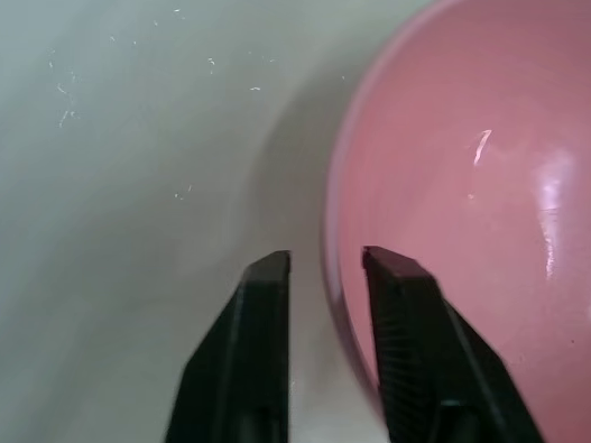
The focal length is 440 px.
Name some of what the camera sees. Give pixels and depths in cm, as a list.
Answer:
- bowl (505, 215): 14.3 cm

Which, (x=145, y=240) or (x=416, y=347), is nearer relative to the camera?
(x=416, y=347)

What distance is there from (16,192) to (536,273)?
17.1 centimetres

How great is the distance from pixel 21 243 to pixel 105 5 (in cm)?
8.8

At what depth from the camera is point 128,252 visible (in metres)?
0.142

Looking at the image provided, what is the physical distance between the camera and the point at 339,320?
0.289ft

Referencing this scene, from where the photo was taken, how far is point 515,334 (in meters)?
0.145

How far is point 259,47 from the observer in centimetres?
16.2

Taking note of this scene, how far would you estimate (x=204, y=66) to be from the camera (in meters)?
0.158

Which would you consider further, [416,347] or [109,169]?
[109,169]

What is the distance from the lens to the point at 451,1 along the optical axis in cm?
9.1

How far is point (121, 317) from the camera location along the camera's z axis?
0.447 ft

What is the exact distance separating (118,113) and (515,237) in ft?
0.456

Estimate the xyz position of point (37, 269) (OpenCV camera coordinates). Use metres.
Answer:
(-0.079, 0.015, 0.138)

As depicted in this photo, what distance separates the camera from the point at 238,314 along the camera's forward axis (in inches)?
2.75

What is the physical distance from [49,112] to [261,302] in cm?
11.8

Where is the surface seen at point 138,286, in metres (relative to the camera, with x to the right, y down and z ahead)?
(-0.049, 0.020, 0.140)
